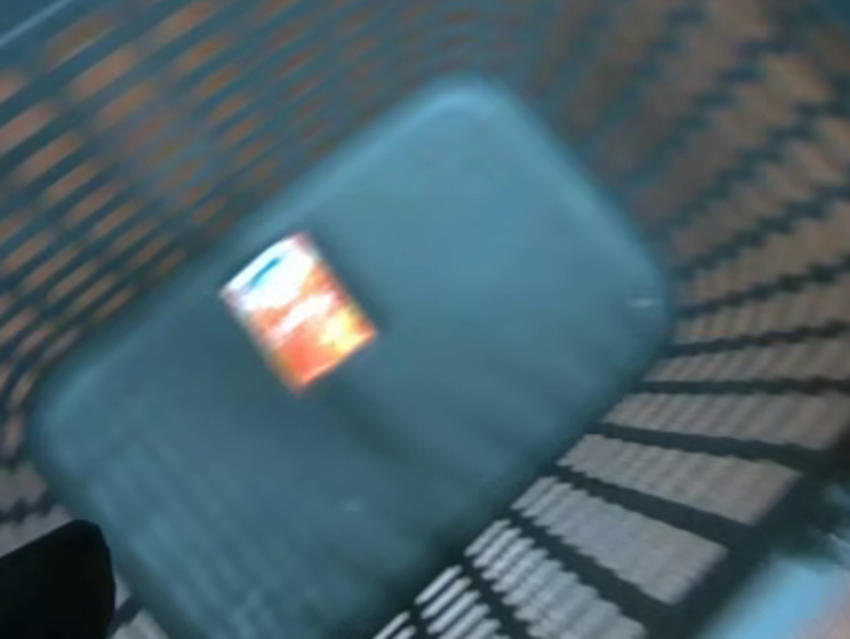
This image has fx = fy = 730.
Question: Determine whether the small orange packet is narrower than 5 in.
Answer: yes

